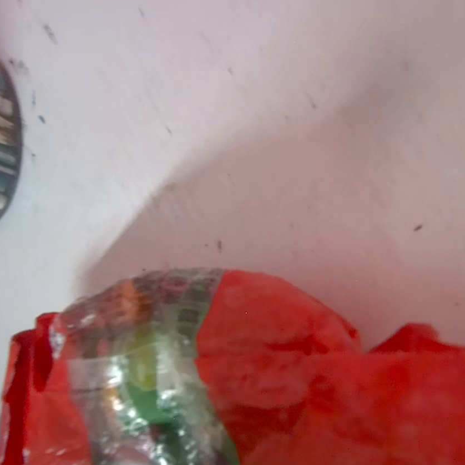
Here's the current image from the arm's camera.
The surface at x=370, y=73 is 0 mm above the table.
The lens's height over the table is 102 mm.
